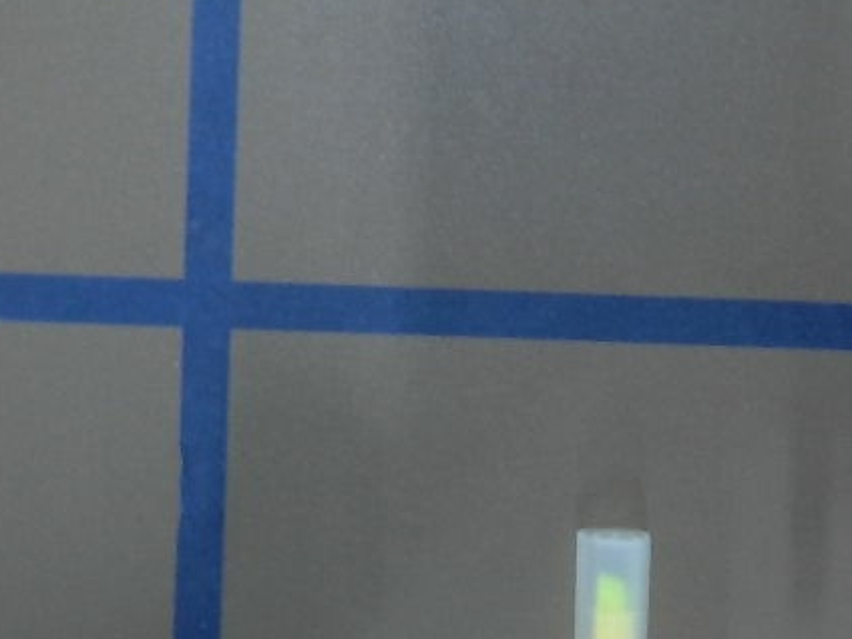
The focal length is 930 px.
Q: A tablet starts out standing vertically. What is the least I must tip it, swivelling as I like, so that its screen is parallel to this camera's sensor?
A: about 85 deg
